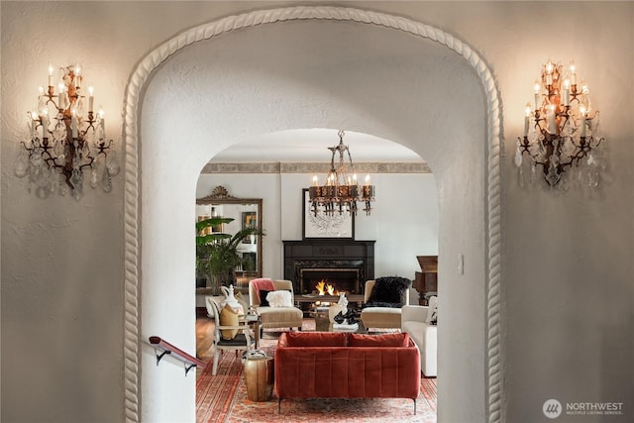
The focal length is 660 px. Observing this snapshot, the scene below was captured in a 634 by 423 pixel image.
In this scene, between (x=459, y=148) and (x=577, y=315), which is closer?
(x=577, y=315)

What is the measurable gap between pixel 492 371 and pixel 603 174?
102cm

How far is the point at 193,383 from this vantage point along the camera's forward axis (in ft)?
13.2

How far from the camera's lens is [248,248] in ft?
39.1

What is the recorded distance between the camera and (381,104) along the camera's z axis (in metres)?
3.78

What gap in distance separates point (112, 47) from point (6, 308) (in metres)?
1.28

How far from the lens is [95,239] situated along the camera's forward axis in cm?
297

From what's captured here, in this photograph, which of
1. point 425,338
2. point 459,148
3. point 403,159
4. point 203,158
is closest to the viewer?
point 459,148

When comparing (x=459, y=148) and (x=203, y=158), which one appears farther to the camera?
(x=203, y=158)

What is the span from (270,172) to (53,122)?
29.8ft

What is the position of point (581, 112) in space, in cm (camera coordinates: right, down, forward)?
(113, -43, 281)

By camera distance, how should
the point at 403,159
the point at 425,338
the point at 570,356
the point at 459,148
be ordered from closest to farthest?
the point at 570,356 < the point at 459,148 < the point at 425,338 < the point at 403,159

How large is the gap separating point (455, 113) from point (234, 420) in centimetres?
366

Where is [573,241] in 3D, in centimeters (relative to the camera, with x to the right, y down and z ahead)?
(115, 13, 295)

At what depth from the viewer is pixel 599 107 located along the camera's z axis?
292cm

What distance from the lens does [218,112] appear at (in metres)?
3.77

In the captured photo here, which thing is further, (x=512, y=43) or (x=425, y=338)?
(x=425, y=338)

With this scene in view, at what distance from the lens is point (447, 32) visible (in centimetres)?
294

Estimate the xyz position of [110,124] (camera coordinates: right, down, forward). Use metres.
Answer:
(-0.94, -0.39, 2.97)

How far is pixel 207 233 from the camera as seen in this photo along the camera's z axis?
11.9 meters

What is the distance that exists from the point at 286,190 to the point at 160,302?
870 centimetres

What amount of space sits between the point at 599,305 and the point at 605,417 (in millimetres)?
499

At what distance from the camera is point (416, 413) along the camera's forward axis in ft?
19.8
